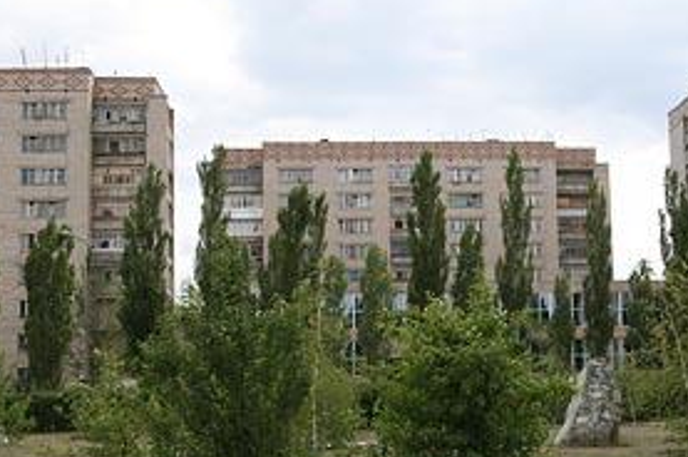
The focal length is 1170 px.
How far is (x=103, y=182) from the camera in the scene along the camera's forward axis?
7120 centimetres

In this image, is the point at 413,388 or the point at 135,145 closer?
the point at 413,388

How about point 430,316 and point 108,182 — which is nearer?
point 430,316

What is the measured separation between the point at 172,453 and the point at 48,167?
6060 cm

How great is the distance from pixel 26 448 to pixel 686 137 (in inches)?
2162

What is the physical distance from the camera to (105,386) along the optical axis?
21.0 metres

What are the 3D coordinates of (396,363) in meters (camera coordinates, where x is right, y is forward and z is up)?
(0.72, 16.10, -1.88)

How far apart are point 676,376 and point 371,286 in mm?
48129

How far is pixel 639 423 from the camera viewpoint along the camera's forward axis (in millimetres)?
42377

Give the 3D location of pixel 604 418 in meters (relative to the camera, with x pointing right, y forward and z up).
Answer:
(6.86, 30.14, -4.99)

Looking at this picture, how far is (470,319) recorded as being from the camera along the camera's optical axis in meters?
15.6

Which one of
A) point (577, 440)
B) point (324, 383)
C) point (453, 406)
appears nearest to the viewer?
point (453, 406)

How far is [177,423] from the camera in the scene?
11.8 metres

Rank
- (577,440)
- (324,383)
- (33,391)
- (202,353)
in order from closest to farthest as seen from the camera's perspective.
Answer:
(202,353) < (324,383) < (577,440) < (33,391)

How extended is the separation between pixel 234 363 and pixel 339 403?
9.28m

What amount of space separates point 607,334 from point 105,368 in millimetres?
44185

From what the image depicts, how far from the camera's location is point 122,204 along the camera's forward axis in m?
71.2

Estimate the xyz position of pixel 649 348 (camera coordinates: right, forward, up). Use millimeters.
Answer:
(6591, 24750, -2593)

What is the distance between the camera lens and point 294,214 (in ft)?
180

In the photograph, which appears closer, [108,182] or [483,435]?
[483,435]

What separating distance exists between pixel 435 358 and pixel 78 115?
2278 inches

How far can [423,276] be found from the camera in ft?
190

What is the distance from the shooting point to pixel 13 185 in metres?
69.7
